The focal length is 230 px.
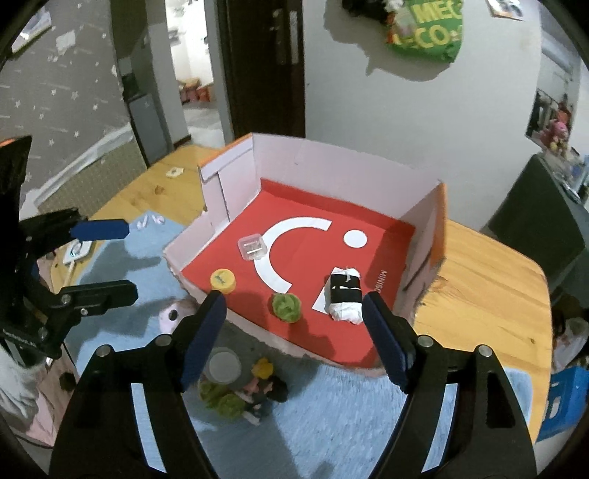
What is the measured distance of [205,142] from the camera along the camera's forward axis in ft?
7.289

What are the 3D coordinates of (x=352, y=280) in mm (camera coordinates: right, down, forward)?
(63, 43, 232)

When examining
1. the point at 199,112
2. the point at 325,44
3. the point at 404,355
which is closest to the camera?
the point at 404,355

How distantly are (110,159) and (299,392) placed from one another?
3.738 feet

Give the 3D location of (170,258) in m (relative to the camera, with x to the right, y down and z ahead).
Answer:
(-0.147, 0.023, 0.247)

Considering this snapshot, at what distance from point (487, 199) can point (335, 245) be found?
1.145 m

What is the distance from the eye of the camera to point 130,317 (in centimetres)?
22.9

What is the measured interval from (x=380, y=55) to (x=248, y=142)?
92.5 centimetres

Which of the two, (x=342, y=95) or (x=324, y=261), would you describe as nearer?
(x=324, y=261)

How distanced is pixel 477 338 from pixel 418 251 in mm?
141

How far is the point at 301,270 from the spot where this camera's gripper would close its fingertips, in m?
0.144

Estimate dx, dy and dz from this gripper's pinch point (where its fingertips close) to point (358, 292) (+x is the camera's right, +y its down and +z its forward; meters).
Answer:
(0.065, 0.017, 0.091)

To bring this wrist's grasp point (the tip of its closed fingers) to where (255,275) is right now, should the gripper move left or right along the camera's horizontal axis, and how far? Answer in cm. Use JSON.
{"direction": "left", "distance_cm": 4.5}

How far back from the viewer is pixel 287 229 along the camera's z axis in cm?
31.7

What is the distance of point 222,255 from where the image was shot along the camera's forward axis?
0.959 ft

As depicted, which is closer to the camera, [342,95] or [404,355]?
[404,355]

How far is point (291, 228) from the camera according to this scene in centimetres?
31.8

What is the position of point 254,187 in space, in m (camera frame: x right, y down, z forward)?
(-0.061, -0.083, 0.356)

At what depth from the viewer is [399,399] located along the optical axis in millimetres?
162

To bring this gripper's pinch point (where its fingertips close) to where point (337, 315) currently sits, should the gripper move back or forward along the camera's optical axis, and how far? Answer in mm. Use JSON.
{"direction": "forward", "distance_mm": 82}

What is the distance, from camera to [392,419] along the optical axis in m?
0.149

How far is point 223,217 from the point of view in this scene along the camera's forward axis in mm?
318

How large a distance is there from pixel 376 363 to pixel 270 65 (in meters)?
1.051

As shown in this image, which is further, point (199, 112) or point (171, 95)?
point (199, 112)

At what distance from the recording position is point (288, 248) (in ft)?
0.971

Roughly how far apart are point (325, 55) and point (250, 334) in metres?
1.210

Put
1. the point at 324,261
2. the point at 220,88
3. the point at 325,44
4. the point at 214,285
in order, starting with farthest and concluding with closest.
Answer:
the point at 220,88
the point at 325,44
the point at 324,261
the point at 214,285
